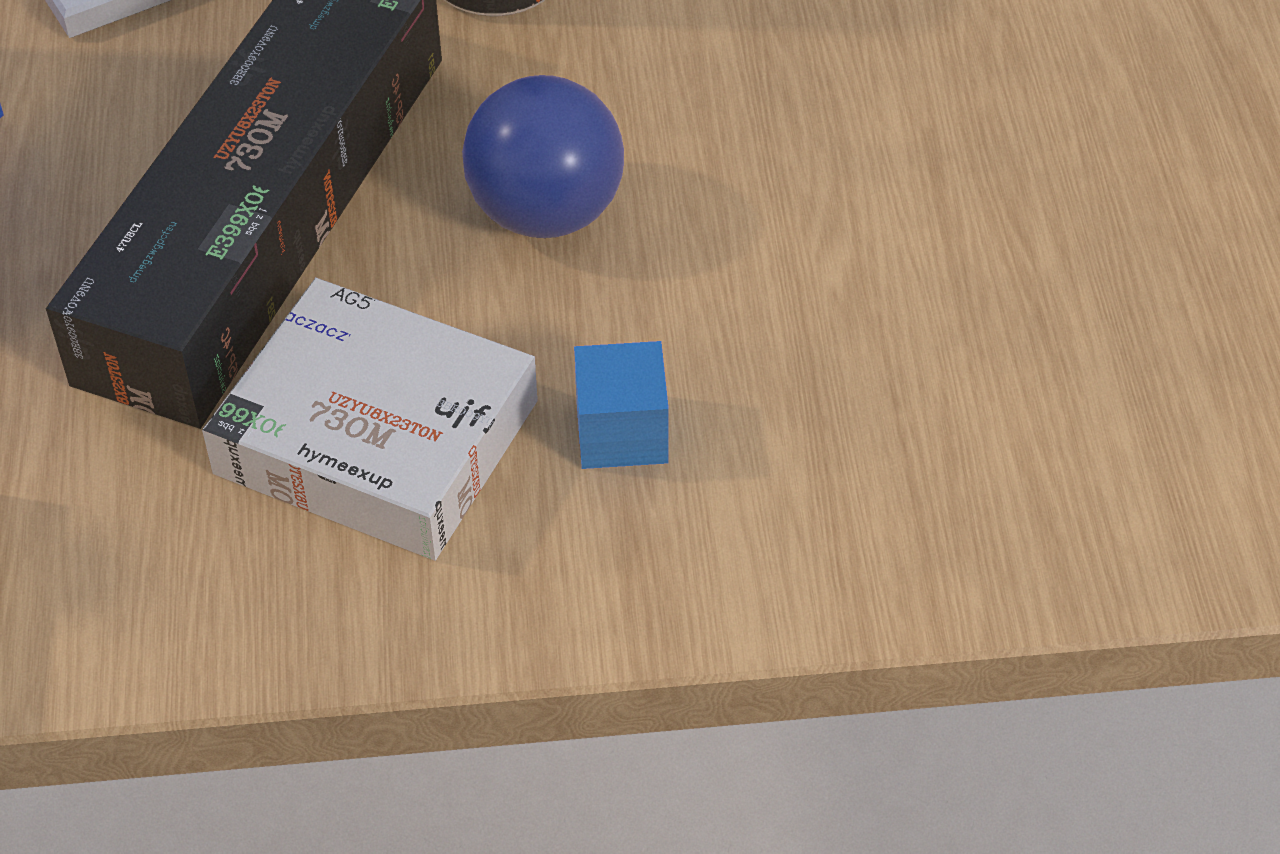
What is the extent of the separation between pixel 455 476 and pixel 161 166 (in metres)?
0.161

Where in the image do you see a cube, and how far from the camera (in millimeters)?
[622,404], 769 millimeters

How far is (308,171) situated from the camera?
2.696ft

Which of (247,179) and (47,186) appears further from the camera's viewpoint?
(47,186)

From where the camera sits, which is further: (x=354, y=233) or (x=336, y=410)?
(x=354, y=233)

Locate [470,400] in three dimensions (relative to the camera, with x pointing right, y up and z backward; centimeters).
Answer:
(-5.5, 0.9, -77.6)

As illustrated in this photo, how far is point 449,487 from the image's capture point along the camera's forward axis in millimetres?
755

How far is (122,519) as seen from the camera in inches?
30.62

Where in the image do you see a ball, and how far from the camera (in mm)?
(543, 156), 811 mm

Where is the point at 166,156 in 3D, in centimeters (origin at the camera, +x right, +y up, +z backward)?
(-16.3, 9.3, -82.2)

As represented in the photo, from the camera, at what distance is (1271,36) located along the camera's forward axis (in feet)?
3.007

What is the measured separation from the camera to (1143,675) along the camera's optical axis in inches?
29.97

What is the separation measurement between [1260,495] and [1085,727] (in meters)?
1.076

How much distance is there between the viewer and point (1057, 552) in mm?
767

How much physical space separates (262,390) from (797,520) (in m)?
0.179

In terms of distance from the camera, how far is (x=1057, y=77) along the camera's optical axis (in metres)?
0.903

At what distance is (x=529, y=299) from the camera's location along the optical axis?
0.836 meters

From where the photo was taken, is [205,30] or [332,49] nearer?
[332,49]

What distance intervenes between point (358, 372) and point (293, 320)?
33mm
